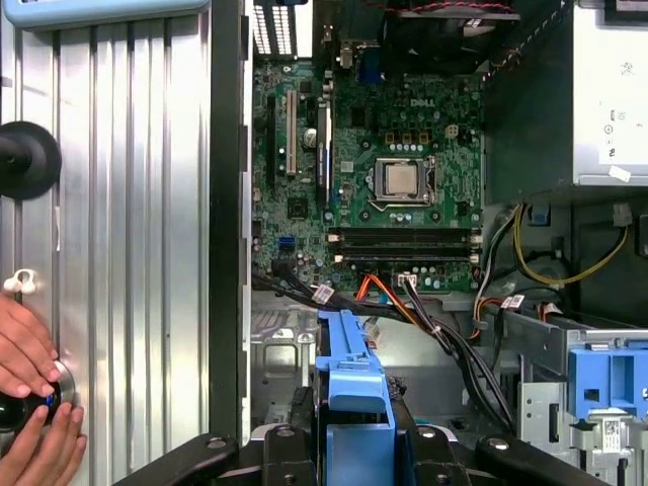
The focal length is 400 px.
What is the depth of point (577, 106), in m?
0.289
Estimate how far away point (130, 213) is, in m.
0.433
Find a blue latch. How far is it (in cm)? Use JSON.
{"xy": [605, 379], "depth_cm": 27.7}
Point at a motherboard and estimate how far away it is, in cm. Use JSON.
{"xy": [368, 167], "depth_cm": 42.6}
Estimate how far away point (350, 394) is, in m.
0.122
